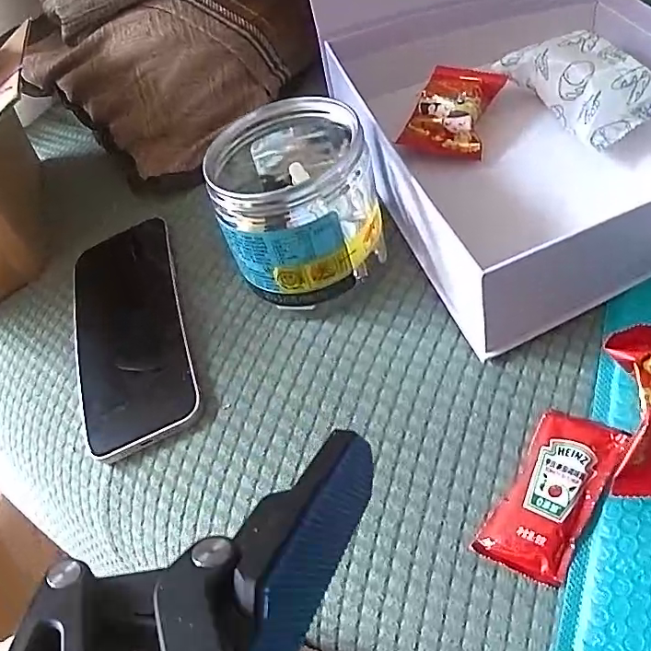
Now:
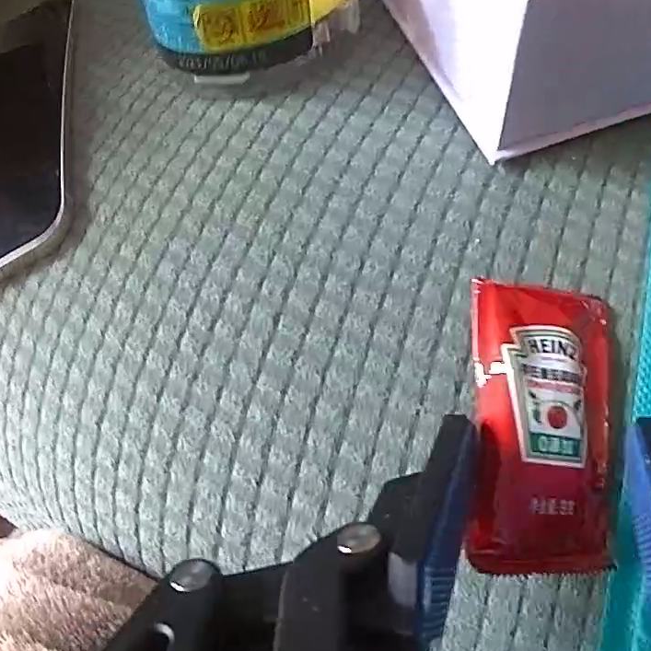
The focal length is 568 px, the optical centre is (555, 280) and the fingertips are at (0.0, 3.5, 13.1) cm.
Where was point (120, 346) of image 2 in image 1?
[252, 488]
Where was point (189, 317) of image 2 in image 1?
[297, 470]
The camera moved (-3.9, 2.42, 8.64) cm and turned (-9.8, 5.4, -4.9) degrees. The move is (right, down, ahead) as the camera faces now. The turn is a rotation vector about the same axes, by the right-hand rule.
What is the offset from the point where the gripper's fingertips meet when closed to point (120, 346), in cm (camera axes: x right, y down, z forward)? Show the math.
In image 1: (252, 488)
Lens distortion: too large to triangulate
Depth by eye: about 11.7 cm
Right of the camera: about -11.5 cm
Down from the camera: about 1.7 cm
Offset = (right, down, depth) - fingertips = (-11.5, 1.7, 11.7) - (0.0, 3.5, 13.1) = (-11.5, -1.8, -1.4) cm
Between the fingers? no
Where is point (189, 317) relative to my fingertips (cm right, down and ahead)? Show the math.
In image 1: (297, 470)
Lens distortion: too large to triangulate
Depth by eye: about 12.6 cm
Right of the camera: about -9.6 cm
Down from the camera: about 1.0 cm
Offset = (right, down, depth) - fingertips = (-9.6, 1.0, 12.6) - (0.0, 3.5, 13.1) = (-9.6, -2.5, -0.5) cm
Between the fingers? no
